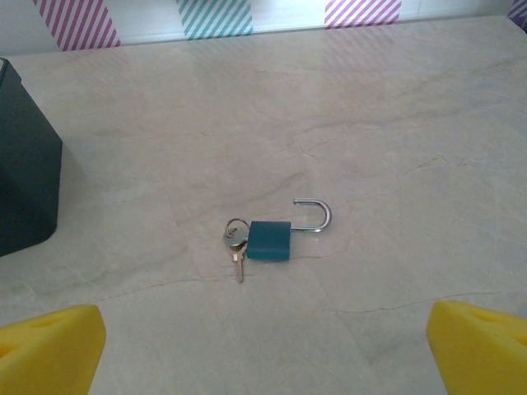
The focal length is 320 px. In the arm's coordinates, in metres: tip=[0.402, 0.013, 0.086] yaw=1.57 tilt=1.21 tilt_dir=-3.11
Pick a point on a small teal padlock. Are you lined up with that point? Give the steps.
Small teal padlock: pixel (269, 236)
Where the gripper would land if lowered vertically: (277, 385)
Error right in the image: about -0.002 m
Error up in the image: about 0.077 m
Image right, in the arm's axes = (cos(yaw), sin(yaw)) = (cos(1.57), sin(1.57)) = (0.001, 1.000)
Image up, in the arm's axes = (-sin(yaw), cos(yaw)) = (-1.000, 0.001)
Move = error right * image right + error up * image up = -0.002 * (0.001, 1.000) + 0.077 * (-1.000, 0.001) = (-0.077, -0.002) m
Goal = tip + move = (0.402, 0.013) + (-0.077, -0.002) = (0.325, 0.011) m
Distance to move = sqrt((-0.077)^2 + (-0.002)^2) = 0.077 m
Lined up (within 0.02 m)? 0.077 >= 0.02, so no
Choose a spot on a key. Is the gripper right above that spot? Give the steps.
Key: pixel (239, 251)
Where the gripper would land if lowered vertically: (277, 385)
Error right in the image: about -0.021 m
Error up in the image: about 0.073 m
Image right, in the arm's axes = (cos(yaw), sin(yaw)) = (cos(1.57), sin(1.57)) = (0.001, 1.000)
Image up, in the arm's axes = (-sin(yaw), cos(yaw)) = (-1.000, 0.001)
Move = error right * image right + error up * image up = -0.021 * (0.001, 1.000) + 0.073 * (-1.000, 0.001) = (-0.073, -0.021) m
Goal = tip + move = (0.402, 0.013) + (-0.073, -0.021) = (0.329, -0.008) m
Distance to move = sqrt((-0.073)^2 + (-0.021)^2) = 0.076 m
Lined up (within 0.02 m)? 0.076 >= 0.02, so no
